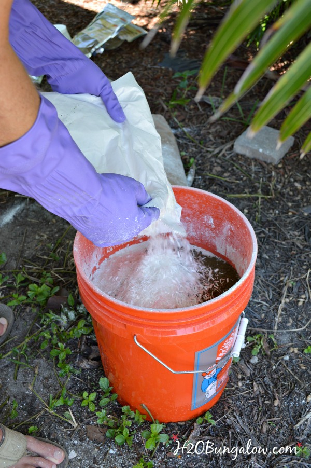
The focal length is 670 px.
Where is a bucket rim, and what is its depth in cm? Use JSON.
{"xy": [188, 308], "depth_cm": 105.8}
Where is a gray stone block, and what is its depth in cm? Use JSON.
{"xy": [170, 152], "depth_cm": 171.4}
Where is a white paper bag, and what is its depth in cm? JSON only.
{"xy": [123, 143], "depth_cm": 125.8}
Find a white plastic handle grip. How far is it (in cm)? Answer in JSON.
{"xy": [240, 338], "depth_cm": 125.3}
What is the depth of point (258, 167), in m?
1.80
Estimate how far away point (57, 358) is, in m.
1.40
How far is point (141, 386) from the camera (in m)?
1.22
